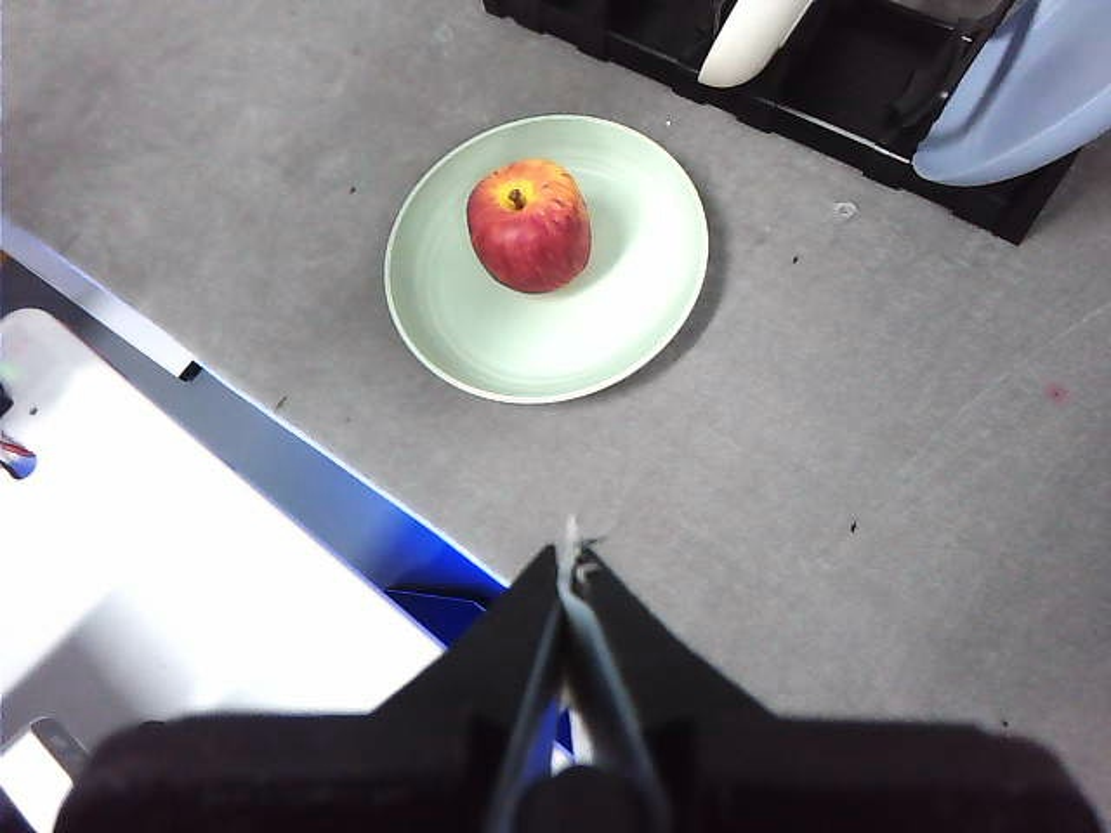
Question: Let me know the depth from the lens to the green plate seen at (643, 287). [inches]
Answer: Looks like 18.7 in.

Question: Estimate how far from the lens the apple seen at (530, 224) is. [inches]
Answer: Roughly 16.9 in from the viewpoint.

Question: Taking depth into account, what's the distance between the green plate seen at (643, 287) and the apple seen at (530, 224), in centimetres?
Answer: Best guess: 8.5 cm.

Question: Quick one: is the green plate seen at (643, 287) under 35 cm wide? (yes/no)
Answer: Yes.

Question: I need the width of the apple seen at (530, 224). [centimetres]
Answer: The apple seen at (530, 224): about 6.8 cm.

